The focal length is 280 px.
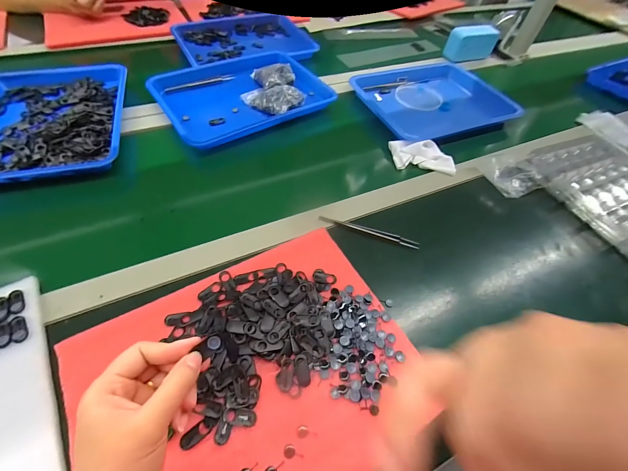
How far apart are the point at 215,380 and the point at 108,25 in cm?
98.7

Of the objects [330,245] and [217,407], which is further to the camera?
[330,245]

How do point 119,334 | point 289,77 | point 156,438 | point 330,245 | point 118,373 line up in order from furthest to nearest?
point 289,77, point 330,245, point 119,334, point 118,373, point 156,438

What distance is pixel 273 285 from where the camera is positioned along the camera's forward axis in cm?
35.4

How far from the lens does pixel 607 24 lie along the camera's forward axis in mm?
1161

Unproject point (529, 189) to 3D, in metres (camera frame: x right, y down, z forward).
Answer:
(0.383, -0.082, 0.503)

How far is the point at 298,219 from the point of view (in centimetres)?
43.8

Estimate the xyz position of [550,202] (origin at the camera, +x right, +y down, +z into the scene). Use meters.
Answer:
(0.441, -0.063, 0.527)

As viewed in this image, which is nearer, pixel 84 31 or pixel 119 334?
pixel 119 334

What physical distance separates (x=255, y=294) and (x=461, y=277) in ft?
1.082

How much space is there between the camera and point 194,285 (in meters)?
0.355

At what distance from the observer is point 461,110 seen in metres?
0.669

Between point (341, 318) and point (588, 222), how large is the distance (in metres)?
0.472

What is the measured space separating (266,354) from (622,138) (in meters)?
0.924

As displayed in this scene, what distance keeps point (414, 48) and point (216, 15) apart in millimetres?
625

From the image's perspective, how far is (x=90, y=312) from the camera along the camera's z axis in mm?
341

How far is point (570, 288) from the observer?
414 mm

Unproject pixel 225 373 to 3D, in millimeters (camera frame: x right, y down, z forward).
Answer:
(-92, 144, 295)

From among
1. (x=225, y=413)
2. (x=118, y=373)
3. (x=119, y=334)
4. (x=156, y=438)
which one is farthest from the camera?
(x=119, y=334)

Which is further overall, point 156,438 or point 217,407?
point 217,407

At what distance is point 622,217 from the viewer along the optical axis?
473 millimetres

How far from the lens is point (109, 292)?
0.352 meters

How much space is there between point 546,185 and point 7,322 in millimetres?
806
